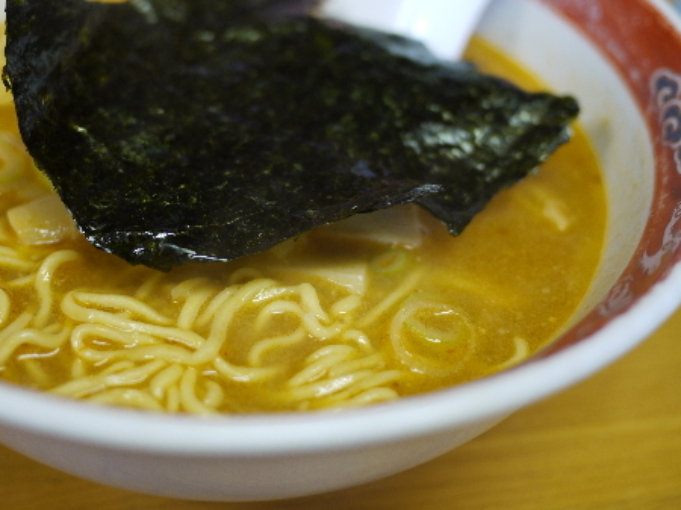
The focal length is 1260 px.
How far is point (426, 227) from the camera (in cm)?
27.3
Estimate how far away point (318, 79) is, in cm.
29.0
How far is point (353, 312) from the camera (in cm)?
25.9
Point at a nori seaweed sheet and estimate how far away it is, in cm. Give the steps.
Pixel: (253, 120)
Edge pixels: (12, 93), (562, 143)
Apparent span = √((562 − 12)² + (143 − 93)²) = 552 px
Real span ≈ 12.0 cm
Distance from the camera = focal length × real span / apparent span = 1260 × 12.0 / 552 = 27.4 cm
